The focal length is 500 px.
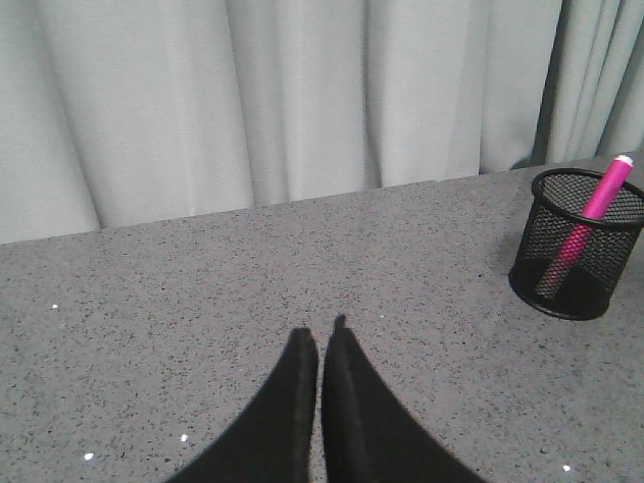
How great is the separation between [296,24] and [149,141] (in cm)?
18.2

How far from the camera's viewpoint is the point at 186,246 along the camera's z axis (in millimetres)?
490

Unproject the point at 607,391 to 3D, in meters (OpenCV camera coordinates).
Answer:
(0.199, 0.105, 0.358)

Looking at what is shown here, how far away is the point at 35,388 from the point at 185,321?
0.359ft

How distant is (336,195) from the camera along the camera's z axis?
0.578 meters

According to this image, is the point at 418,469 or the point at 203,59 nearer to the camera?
the point at 418,469

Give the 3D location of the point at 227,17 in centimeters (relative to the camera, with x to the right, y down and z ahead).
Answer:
(-8.5, -20.0, 44.4)

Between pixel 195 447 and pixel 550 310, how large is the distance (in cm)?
29.3

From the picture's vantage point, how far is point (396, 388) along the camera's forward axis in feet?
1.179

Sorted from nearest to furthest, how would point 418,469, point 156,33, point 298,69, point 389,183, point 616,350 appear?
point 418,469 < point 616,350 < point 156,33 < point 298,69 < point 389,183

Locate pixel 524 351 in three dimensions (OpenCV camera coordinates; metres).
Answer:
(0.153, 0.083, 0.388)

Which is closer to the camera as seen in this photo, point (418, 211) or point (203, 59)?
point (203, 59)

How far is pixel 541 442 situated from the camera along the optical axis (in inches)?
12.87

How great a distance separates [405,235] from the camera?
51.2cm

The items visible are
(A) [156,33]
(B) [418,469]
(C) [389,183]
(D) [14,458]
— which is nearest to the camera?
(B) [418,469]

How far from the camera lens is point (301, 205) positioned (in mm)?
556

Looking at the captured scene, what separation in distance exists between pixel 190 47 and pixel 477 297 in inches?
12.81

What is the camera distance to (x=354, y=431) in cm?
7.4

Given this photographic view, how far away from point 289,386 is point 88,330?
362mm

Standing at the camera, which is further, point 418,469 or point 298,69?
point 298,69

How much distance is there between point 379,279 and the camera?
455mm

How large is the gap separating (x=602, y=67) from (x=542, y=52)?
0.326ft

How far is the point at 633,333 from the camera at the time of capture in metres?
0.403
